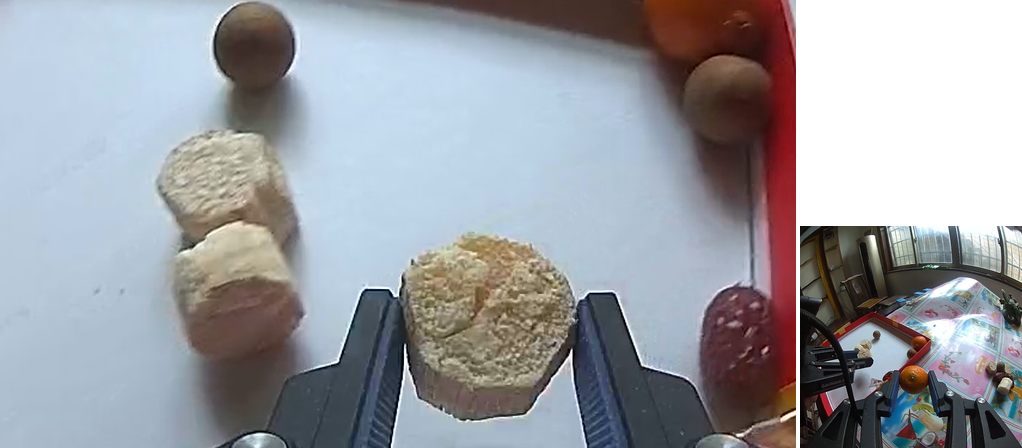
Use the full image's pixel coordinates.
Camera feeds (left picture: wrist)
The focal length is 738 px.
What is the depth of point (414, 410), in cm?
14.4
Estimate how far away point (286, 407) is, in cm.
9.0
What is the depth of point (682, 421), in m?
0.086
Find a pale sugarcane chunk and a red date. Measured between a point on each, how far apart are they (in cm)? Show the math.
Pale sugarcane chunk: at (489, 323), depth ≈ 11.2 cm
Red date: at (737, 342), depth ≈ 14.3 cm
Offset across the image ≈ 5.4 cm
Depth offset = 14.3 - 11.2 = 3.1 cm
Distance = √(offset across the image² + depth offset²) = √(5.4² + 3.1²) = 6.2 cm
